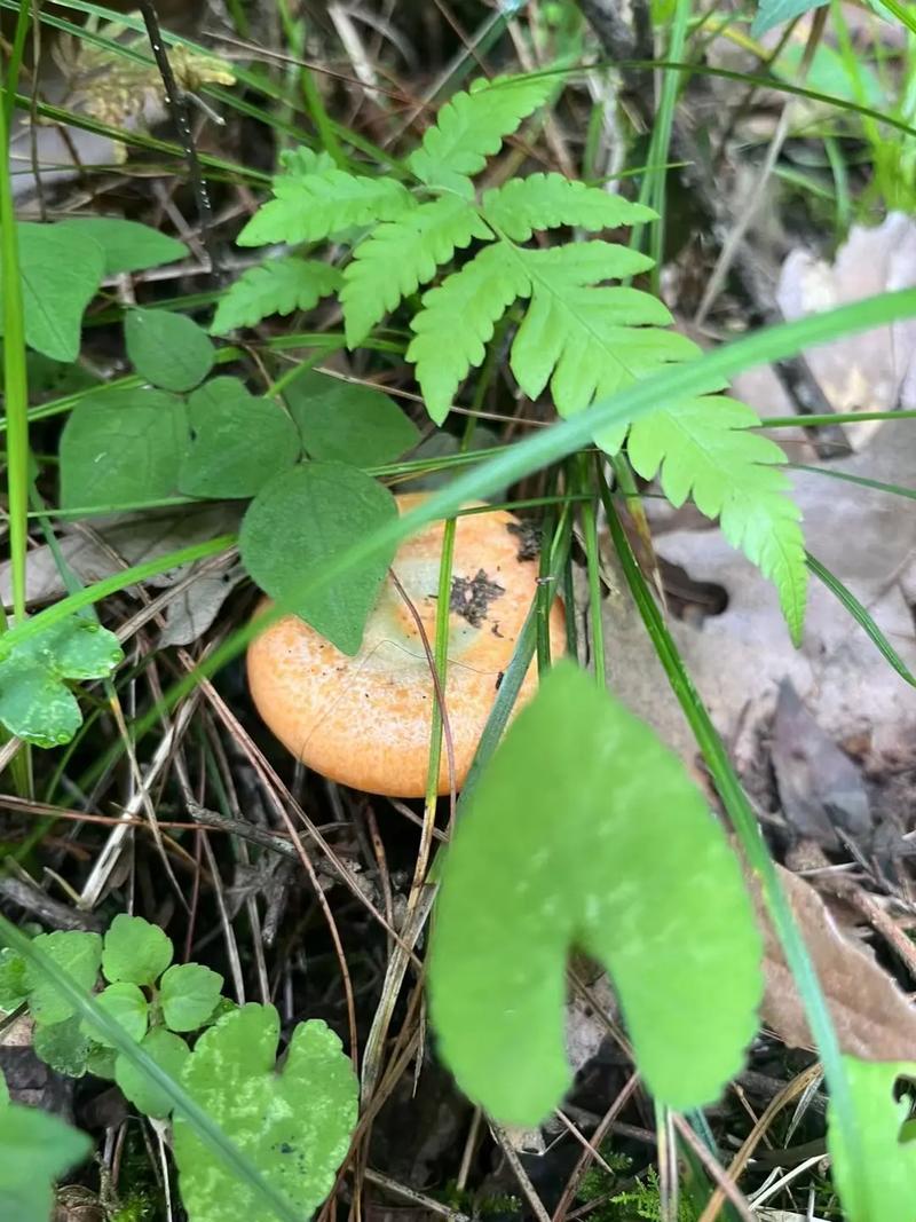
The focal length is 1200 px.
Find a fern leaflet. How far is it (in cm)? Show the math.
Position in the image: (729, 486)
Endpoints: (665, 407), (803, 622)
Size in the image = √((803 - 665)² + (622 - 407)²) = 255 px
True size ≈ 4.4 cm
Depth = focal length · true size / size in the image = 1200 · 4.4 / 255 = 20.7 cm
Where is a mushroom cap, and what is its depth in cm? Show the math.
Position in the image: (395, 664)
Endpoints: (294, 753), (531, 554)
Size in the image = √((531 - 294)² + (753 - 554)²) = 309 px
True size ≈ 6.1 cm
Depth = focal length · true size / size in the image = 1200 · 6.1 / 309 = 23.7 cm
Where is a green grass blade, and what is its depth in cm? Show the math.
Position in the image: (745, 828)
Endpoints: (603, 491), (858, 1146)
Size in the image = √((858 - 603)² + (1146 - 491)²) = 703 px
True size ≈ 11.3 cm
Depth = focal length · true size / size in the image = 1200 · 11.3 / 703 = 19.3 cm
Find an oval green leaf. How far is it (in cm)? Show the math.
Position in the image: (599, 897)
Endpoints: (554, 1106), (573, 667)
Size in the image = √((573 - 554)² + (1106 - 667)²) = 439 px
True size ≈ 5.5 cm
Depth = focal length · true size / size in the image = 1200 · 5.5 / 439 = 15.0 cm
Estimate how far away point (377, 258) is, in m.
0.22
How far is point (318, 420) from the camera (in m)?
0.25
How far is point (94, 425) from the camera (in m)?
0.25
